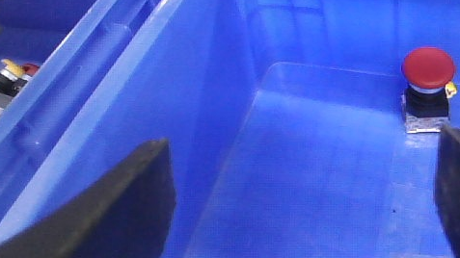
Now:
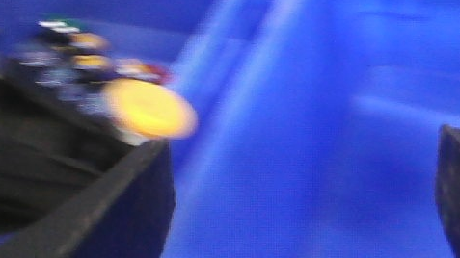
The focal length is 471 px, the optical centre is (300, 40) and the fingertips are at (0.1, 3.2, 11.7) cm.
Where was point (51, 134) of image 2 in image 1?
out of view
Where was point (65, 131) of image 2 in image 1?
out of view
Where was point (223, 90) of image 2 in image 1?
[100, 80]
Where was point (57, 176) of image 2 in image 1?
out of view
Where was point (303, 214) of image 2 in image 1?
[189, 211]
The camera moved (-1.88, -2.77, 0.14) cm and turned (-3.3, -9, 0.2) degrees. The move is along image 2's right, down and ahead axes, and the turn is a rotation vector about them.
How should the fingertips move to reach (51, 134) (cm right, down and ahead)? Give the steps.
In image 1: out of view, so can't triangulate
Depth by eye ≈ 22.8 cm
Right of the camera ≈ -11.9 cm
Down from the camera ≈ 4.5 cm
From the fingertips = (right, down, depth) − fingertips = (-11.9, 4.5, 22.8) − (0.1, 3.2, 11.7) = (-12.0, 1.3, 11.1) cm
Between the fingers? no
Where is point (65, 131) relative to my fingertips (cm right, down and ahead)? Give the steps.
In image 1: out of view, so can't triangulate
Depth by eye ≈ 23.0 cm
Right of the camera = (x − centre x) × depth ÷ focal length = (65 − 300) × 23.0 ÷ 471 = -11.5 cm
Down from the camera = (y − centre y) × depth ÷ focal length = (131 − 40) × 23.0 ÷ 471 = 4.4 cm
From the fingertips = (right, down, depth) − fingertips = (-11.5, 4.4, 23.0) − (0.1, 3.2, 11.7) = (-11.6, 1.2, 11.3) cm
Between the fingers? no
